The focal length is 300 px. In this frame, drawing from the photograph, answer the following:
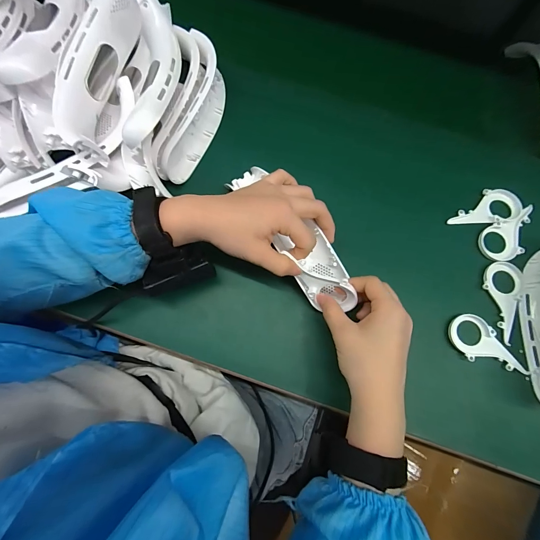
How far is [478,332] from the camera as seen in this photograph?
0.337 meters

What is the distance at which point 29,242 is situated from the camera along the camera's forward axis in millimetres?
246

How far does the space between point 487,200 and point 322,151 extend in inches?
8.80

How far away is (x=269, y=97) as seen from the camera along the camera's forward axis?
43.1cm

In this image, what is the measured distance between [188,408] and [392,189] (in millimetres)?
396

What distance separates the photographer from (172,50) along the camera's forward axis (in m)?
0.353

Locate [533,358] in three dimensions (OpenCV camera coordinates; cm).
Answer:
(29.8, 10.0, 33.4)

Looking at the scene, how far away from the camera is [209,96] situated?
0.390 m

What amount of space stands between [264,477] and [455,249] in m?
0.406

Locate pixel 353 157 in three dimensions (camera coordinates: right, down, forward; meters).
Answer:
(0.119, -0.161, 0.422)

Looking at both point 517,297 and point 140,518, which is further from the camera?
point 517,297

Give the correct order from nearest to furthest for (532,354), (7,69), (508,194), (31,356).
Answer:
1. (31,356)
2. (7,69)
3. (532,354)
4. (508,194)

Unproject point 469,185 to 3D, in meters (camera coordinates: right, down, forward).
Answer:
(0.256, -0.108, 0.379)

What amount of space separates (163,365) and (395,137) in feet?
1.515

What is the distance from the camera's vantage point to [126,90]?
34.5 cm

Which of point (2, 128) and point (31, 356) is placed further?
point (2, 128)

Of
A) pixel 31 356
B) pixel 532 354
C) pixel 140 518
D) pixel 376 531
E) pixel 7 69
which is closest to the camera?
pixel 140 518

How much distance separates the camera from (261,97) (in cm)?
43.2

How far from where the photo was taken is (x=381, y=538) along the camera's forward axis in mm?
202

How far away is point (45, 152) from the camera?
1.116 feet

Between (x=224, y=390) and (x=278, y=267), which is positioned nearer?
(x=278, y=267)

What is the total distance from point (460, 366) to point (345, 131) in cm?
33.7

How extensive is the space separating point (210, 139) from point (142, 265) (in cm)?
20.0
